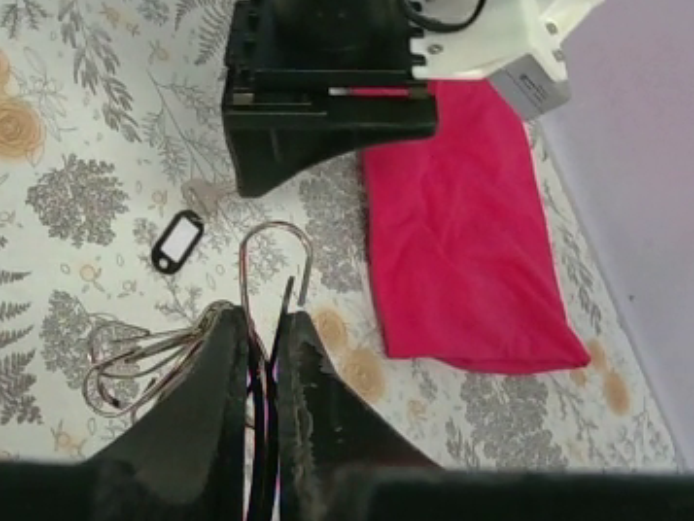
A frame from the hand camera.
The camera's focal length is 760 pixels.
Is the camera more than 0.31 m away from point (76, 343)? True or false?
True
Is the camera more than 0.7 m away from point (426, 131)? True or false?
False
Is the camera more than 2 m away from point (619, 162)? True or false?
False
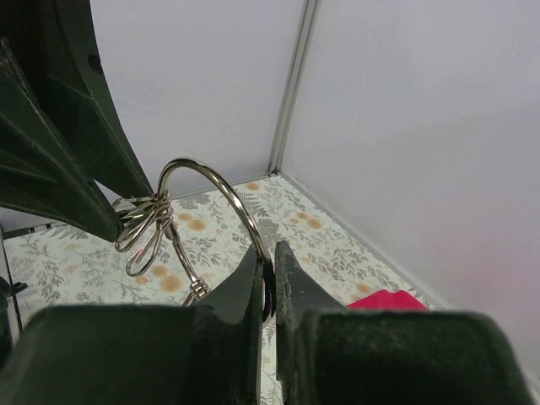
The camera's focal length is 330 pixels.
Is the camera more than 0.4 m away from point (501, 245)? True or false?
True
Is the camera more than 2 m away from point (267, 145)? True or false?
False
Is the camera more than 0.8 m away from point (497, 120)? True or false?
False
